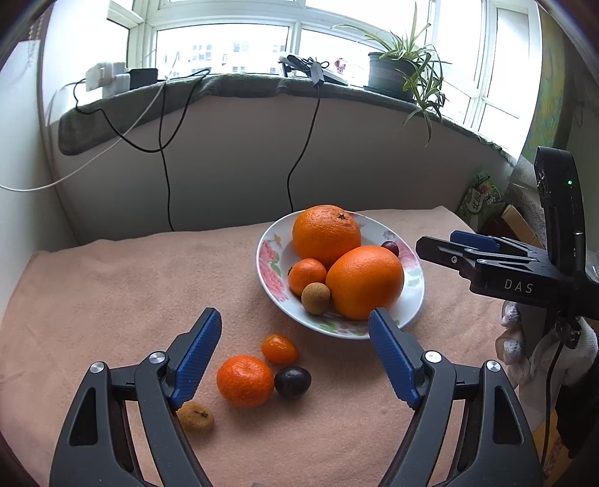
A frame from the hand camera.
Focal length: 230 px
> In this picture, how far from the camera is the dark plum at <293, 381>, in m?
The depth is 0.142 meters.
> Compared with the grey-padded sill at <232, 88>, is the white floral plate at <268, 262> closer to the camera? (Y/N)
Y
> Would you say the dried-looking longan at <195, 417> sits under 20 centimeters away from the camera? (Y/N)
Y
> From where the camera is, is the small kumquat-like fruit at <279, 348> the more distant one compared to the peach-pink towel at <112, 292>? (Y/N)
N
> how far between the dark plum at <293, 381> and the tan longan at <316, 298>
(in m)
Straight line: 0.067 meters.
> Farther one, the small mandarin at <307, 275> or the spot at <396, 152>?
Looks like the spot at <396, 152>.
